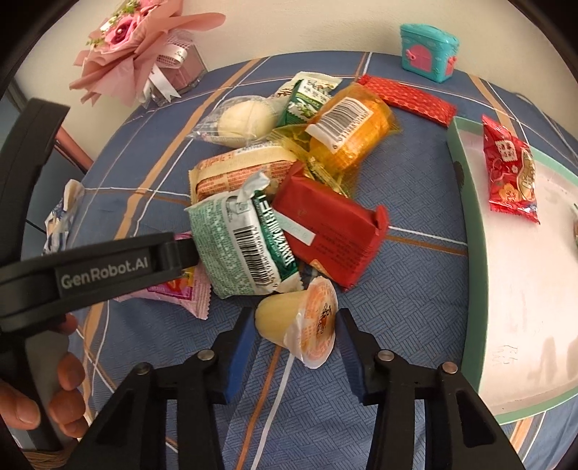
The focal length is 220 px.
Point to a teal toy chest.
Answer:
[430,51]

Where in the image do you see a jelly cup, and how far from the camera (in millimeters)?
[303,325], 100 millimeters

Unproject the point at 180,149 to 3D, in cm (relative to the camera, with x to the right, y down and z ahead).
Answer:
(-14.5, -13.5, 23.7)

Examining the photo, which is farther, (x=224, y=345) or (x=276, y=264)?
(x=276, y=264)

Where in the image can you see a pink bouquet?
(137, 47)

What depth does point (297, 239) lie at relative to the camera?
0.415 ft

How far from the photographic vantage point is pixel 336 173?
141 mm

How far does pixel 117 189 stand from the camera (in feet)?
0.83

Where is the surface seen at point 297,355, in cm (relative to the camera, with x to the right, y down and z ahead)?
(0.2, 4.8, 10.0)

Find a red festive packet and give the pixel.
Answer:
(509,170)

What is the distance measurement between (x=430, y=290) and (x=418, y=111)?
180 mm

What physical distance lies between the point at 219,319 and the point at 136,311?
95 millimetres

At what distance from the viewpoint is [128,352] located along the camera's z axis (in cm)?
14.8

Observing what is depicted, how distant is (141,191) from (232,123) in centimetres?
15.2

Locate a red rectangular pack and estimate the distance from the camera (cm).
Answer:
(332,228), 11.5 cm

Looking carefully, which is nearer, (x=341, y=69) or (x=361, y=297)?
(x=361, y=297)

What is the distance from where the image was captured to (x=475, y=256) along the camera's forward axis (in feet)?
0.34

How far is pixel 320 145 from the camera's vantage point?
130 mm

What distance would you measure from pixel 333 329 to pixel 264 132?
16.4 cm

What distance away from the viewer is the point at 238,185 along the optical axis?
0.475ft

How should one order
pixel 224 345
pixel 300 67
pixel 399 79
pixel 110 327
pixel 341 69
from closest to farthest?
1. pixel 224 345
2. pixel 110 327
3. pixel 399 79
4. pixel 341 69
5. pixel 300 67

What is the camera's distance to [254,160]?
0.14 meters
